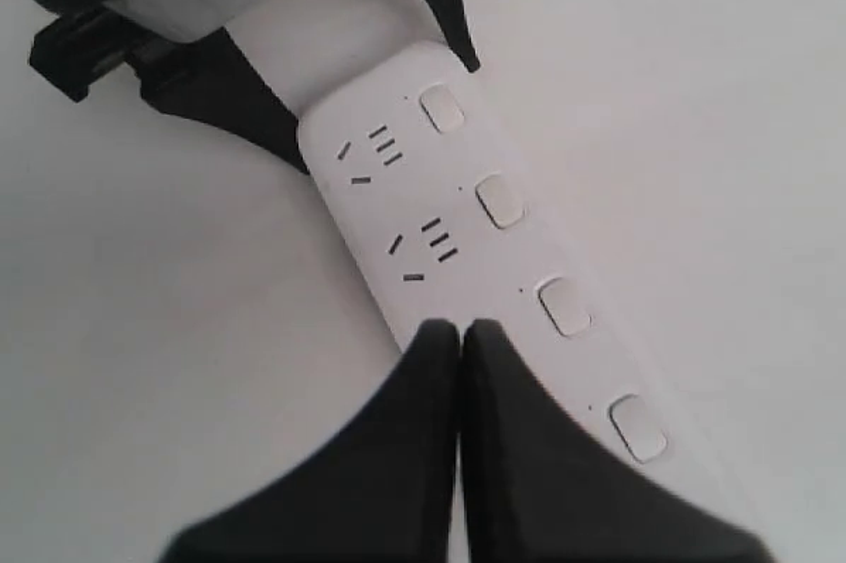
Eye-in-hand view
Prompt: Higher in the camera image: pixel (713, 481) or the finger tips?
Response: the finger tips

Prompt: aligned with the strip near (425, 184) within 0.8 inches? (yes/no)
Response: yes

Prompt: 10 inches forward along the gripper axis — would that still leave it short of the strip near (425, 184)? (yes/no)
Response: no

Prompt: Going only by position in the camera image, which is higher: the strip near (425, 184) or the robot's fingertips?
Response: the strip near (425, 184)

